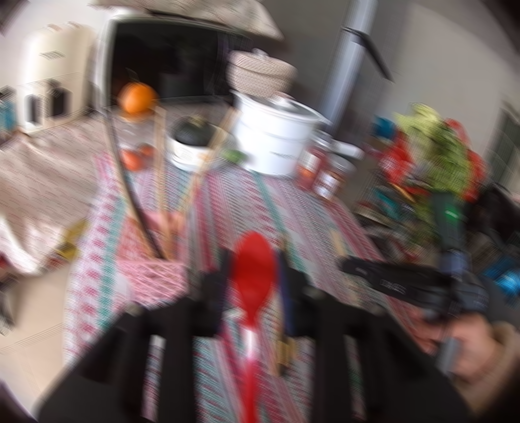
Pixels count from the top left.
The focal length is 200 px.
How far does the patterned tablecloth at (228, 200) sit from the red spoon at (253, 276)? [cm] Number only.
31.1
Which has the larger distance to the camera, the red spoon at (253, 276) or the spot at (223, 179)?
spot at (223, 179)
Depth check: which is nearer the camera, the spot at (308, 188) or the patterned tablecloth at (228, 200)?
patterned tablecloth at (228, 200)
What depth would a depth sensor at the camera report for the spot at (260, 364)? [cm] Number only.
20.0
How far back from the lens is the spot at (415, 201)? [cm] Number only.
40.0
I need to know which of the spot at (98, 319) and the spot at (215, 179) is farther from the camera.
spot at (215, 179)
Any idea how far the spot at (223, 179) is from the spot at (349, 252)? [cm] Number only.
32.4
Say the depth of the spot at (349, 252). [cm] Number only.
39.4
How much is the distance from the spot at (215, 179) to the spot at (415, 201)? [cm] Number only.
50.1
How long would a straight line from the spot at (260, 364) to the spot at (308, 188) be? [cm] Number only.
42.1
